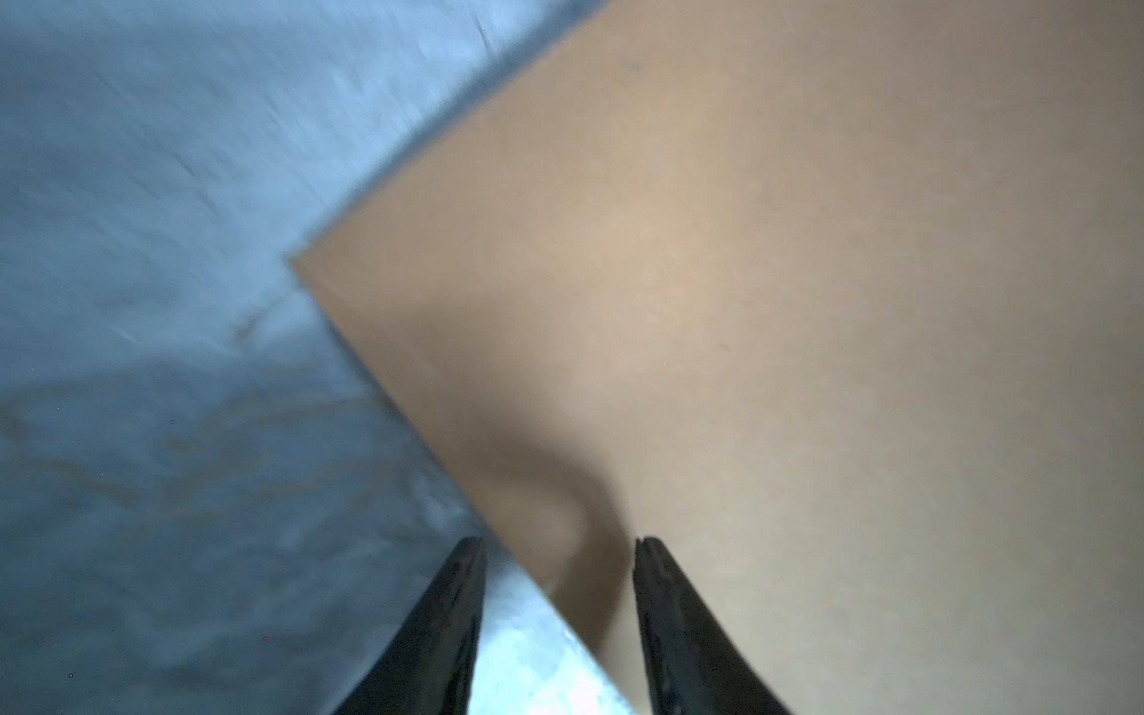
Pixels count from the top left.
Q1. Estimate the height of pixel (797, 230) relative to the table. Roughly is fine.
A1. 52 mm

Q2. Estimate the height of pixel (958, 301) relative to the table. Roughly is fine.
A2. 66 mm

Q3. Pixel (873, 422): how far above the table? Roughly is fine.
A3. 53 mm

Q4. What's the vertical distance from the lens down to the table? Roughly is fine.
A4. 128 mm

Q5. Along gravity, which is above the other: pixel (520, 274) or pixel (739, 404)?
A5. Pixel (739, 404)

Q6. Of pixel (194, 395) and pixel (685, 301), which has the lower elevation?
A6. Pixel (194, 395)

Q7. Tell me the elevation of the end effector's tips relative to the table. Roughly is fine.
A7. 30 mm

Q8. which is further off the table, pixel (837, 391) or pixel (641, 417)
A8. Pixel (837, 391)

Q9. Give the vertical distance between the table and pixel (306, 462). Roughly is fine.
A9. 0 mm

